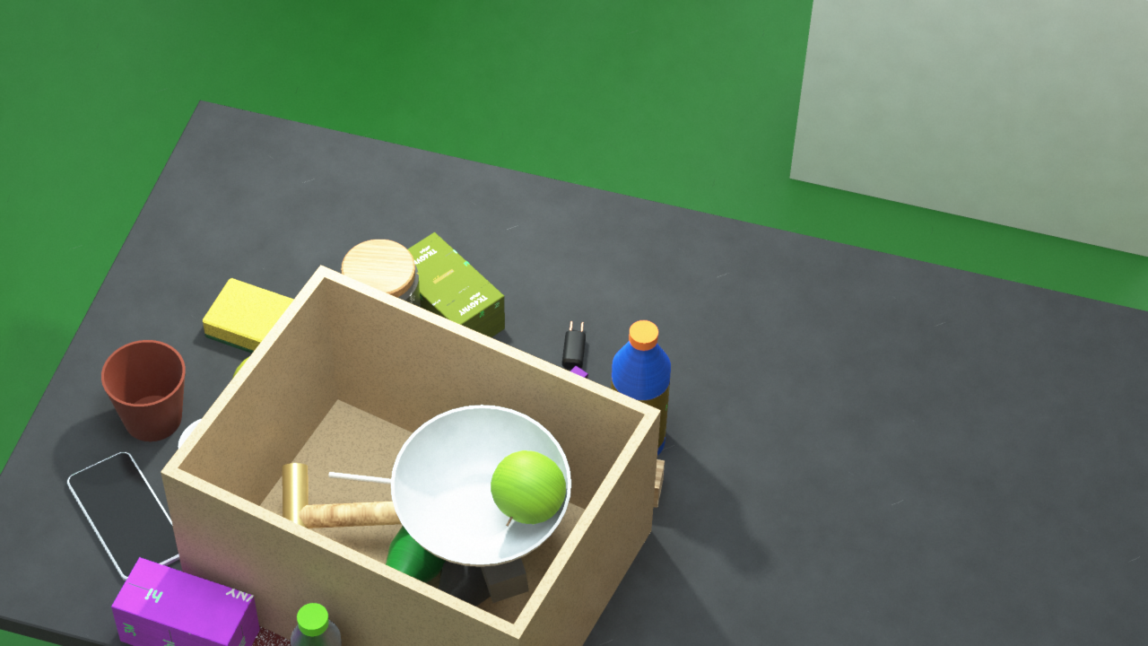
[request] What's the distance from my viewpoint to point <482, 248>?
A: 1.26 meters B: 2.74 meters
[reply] B
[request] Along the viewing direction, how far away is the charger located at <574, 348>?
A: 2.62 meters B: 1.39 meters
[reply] A
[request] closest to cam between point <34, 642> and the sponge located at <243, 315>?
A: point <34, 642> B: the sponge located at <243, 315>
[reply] B
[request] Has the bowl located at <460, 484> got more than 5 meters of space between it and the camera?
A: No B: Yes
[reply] A
